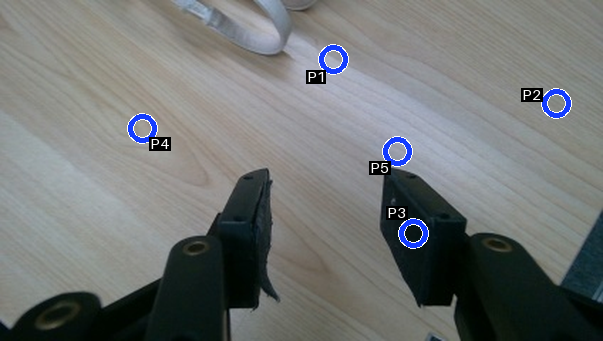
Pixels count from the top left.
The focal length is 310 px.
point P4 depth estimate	17.4 centimeters
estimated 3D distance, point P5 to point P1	6.5 centimeters
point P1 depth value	18.0 centimeters
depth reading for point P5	17.2 centimeters
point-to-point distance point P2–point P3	16.0 centimeters
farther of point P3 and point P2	Point P2
